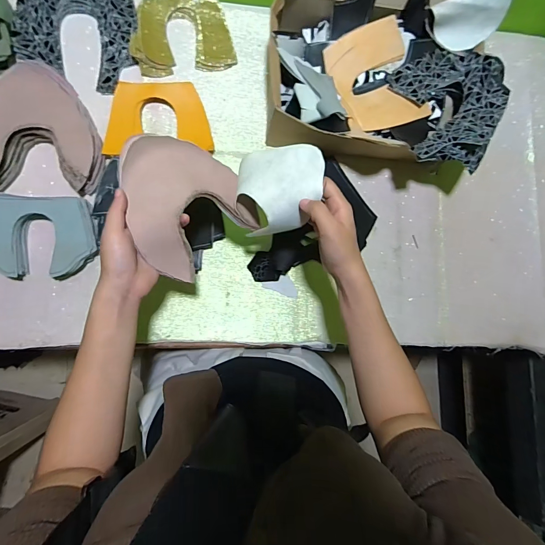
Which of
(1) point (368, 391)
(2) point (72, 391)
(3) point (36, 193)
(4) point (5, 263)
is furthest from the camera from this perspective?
(3) point (36, 193)

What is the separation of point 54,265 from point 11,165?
16.6 cm

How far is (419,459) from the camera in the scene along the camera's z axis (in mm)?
309

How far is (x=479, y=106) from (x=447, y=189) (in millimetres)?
148

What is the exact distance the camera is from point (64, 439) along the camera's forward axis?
0.34 m

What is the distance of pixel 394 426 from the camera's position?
36.7 cm

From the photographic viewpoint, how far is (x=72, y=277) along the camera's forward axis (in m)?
0.54

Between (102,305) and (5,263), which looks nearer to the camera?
(102,305)

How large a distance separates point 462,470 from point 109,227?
0.40m

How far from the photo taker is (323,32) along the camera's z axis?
0.55 m

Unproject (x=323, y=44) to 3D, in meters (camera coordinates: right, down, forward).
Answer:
(0.081, -0.366, 0.544)

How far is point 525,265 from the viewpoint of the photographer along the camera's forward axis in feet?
1.97

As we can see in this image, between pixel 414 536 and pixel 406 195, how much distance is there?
1.694ft

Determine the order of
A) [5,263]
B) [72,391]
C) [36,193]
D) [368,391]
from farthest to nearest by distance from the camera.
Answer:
[36,193]
[5,263]
[368,391]
[72,391]

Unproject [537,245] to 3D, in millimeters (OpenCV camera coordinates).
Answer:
(477, -49, 610)

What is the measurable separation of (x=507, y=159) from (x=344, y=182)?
1.070ft

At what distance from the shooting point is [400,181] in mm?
605

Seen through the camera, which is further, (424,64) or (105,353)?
(424,64)

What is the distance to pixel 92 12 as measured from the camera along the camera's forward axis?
0.55m

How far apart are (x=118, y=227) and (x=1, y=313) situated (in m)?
0.33

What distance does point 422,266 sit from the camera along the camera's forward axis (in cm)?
59.5

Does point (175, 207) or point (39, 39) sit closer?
point (175, 207)

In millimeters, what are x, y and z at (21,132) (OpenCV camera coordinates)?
(-371, -207, 501)
